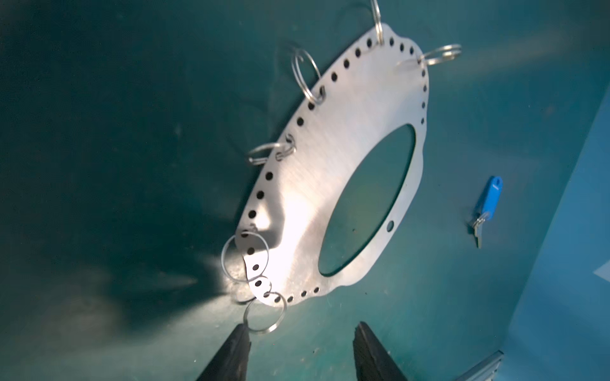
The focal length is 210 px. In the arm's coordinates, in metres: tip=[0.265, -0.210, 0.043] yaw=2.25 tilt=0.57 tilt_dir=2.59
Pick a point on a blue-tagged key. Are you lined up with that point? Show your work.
Blue-tagged key: pixel (494, 189)
Spot straight below the gripper: (268, 292)
Gap right in the picture ≈ 0.274 m
Gap up in the picture ≈ 0.028 m
Picture right, in the arm's axes = (cos(yaw), sin(yaw)) = (cos(2.25), sin(2.25)) = (-0.628, 0.778)
Picture up, in the arm's axes = (-sin(yaw), cos(yaw)) = (-0.778, -0.628)
Move = gap right × picture right + gap up × picture up = 0.274 × (-0.628, 0.778) + 0.028 × (-0.778, -0.628) = (-0.194, 0.196) m
Goal = tip + move = (0.265, -0.210) + (-0.194, 0.196) = (0.071, -0.014) m
Length of the move = √((-0.194)² + 0.196²) = 0.276 m
Lined up (within 0.02 m)? 0.276 ≥ 0.02, so no
